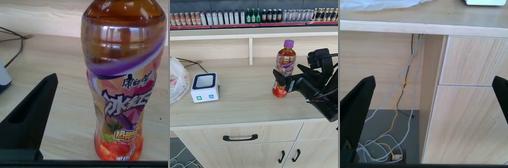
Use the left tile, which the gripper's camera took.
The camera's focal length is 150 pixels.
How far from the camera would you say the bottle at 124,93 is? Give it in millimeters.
Approx. 106 millimeters
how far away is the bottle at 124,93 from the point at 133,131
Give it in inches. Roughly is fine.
Approx. 2 inches
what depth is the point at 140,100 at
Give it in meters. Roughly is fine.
Approx. 0.12 meters
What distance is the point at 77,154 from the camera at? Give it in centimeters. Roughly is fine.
Approx. 21 centimeters
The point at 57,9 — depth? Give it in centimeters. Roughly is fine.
Approx. 51 centimeters
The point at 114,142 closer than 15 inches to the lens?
Yes
